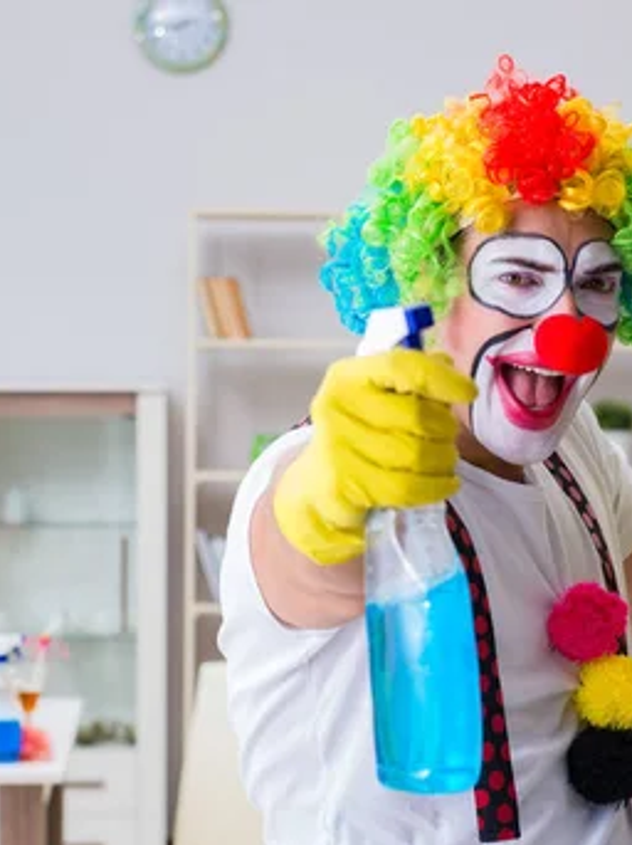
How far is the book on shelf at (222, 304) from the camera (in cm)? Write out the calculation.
Opposite edges: (216, 275), (231, 340)
Actual size ≈ 19.0 cm
Size in the image = √((231 - 216)² + (340 - 275)²) = 67 px
Focal length ≈ 1760 px
Distance = focal length · actual size / size in the image = 1760 · 19.0 / 67 = 499.1 cm
